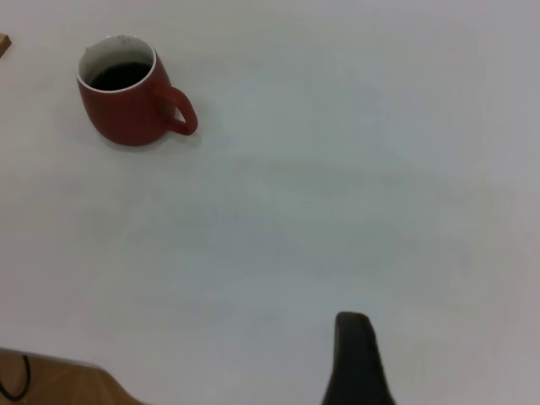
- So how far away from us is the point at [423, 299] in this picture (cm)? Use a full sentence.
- The z-distance from the camera to the point at [423, 299] is 49.2 centimeters.
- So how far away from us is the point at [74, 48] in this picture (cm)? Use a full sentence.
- The z-distance from the camera to the point at [74, 48] is 64.8 centimeters.
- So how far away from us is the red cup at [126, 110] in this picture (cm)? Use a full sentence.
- The z-distance from the camera to the red cup at [126, 110] is 51.7 centimeters.
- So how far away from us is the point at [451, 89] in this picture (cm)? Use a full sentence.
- The z-distance from the camera to the point at [451, 89] is 62.4 centimeters.
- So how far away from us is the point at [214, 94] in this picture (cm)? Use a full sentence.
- The z-distance from the camera to the point at [214, 94] is 61.4 centimeters.
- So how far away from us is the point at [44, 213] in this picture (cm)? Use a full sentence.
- The z-distance from the camera to the point at [44, 213] is 53.2 centimeters.
